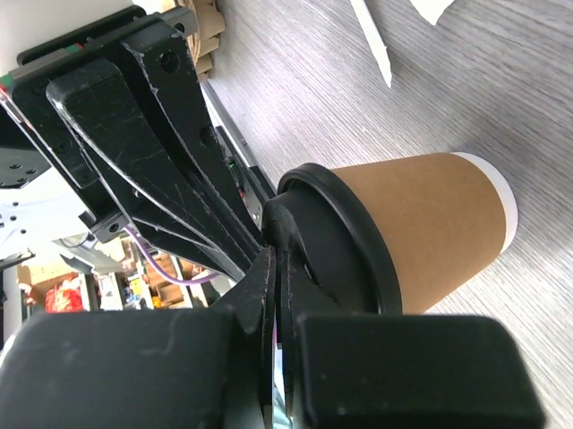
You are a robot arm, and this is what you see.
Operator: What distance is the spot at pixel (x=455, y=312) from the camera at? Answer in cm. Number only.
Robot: 22.3
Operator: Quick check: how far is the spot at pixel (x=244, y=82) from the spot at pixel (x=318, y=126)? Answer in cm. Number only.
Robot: 17.7
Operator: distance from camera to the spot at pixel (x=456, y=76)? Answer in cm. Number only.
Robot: 17.1
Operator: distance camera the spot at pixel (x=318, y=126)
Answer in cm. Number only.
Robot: 30.7
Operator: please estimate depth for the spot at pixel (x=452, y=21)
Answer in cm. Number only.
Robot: 16.4
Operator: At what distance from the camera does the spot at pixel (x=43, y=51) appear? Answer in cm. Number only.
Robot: 11.8
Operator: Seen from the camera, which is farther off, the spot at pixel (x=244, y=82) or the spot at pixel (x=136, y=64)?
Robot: spot at pixel (x=244, y=82)
